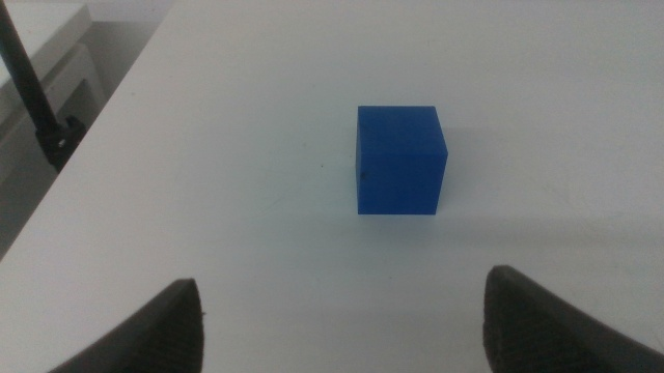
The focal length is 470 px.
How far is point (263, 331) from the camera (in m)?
0.232
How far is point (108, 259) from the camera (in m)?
0.267
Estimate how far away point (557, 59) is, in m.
0.435
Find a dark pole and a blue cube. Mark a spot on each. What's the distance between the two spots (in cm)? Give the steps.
Dark pole: pixel (30, 93), depth ≈ 42.5 cm
Blue cube: pixel (400, 159), depth ≈ 25.7 cm
Gap across the image ≈ 31.9 cm
Depth gap = 42.5 - 25.7 = 16.8 cm
Distance = √(gap across the image² + depth gap²) = √(31.9² + 16.8²) = 36.1 cm
